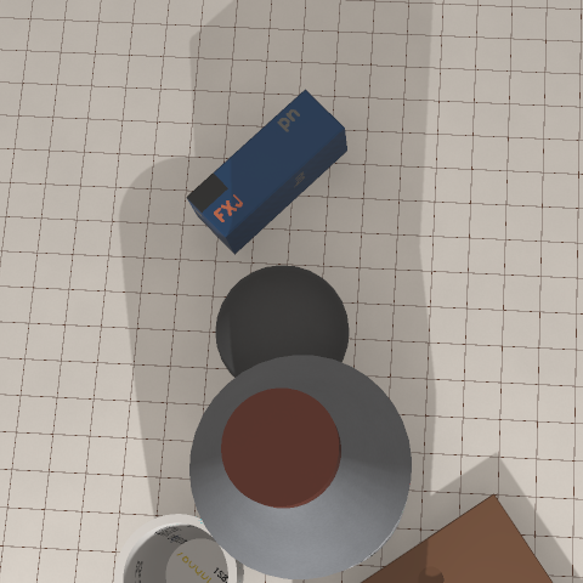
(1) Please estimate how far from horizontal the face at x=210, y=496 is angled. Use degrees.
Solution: 64
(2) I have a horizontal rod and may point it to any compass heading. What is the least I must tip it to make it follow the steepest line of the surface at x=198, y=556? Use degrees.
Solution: 0
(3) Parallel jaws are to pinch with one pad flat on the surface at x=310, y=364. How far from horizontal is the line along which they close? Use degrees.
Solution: 26
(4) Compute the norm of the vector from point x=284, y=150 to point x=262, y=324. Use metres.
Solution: 0.086
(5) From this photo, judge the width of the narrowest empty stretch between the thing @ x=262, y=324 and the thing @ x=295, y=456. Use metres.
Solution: 0.005
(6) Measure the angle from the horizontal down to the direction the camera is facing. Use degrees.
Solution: 77
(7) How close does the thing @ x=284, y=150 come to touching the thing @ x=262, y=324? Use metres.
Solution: 0.020
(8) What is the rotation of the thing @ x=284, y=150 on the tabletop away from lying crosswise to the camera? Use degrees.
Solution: 43
